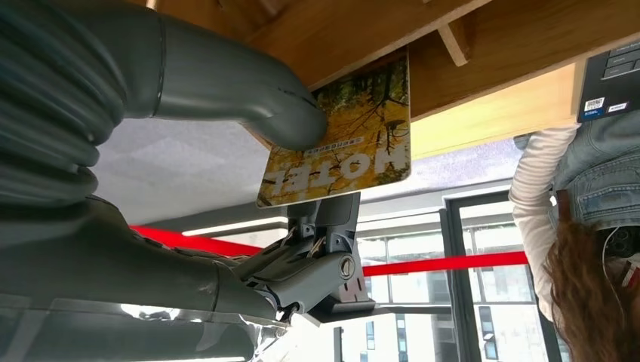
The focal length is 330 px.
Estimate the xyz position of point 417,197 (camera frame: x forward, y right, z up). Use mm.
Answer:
(3427, 1038, -140)

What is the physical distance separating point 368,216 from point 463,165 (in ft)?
4.354

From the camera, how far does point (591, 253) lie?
1.811ft

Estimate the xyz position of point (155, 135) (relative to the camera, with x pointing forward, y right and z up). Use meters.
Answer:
(2.112, -1.072, 0.323)

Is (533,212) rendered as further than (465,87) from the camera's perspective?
Yes

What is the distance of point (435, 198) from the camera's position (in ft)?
10.875

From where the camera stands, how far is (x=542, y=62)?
0.358 ft

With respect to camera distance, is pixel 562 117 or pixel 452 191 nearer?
pixel 562 117

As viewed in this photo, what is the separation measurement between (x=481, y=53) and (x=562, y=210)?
2.137 ft

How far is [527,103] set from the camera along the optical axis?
1.244 ft

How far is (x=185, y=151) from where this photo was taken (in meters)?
2.323

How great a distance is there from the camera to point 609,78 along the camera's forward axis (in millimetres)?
312

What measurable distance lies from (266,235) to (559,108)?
9.762 ft

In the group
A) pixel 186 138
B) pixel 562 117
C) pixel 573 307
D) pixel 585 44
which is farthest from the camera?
pixel 186 138

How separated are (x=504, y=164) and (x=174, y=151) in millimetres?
2541

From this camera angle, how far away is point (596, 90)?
1.090 ft

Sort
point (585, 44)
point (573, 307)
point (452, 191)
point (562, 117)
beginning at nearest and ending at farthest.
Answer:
point (585, 44)
point (562, 117)
point (573, 307)
point (452, 191)

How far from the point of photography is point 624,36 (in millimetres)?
96

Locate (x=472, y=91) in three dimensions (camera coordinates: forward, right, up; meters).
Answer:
(0.124, 0.059, 0.036)

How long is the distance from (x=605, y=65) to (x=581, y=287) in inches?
16.59

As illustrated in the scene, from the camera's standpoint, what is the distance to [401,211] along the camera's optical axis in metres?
3.491

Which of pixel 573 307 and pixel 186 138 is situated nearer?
pixel 573 307

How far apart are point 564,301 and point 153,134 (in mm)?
2212
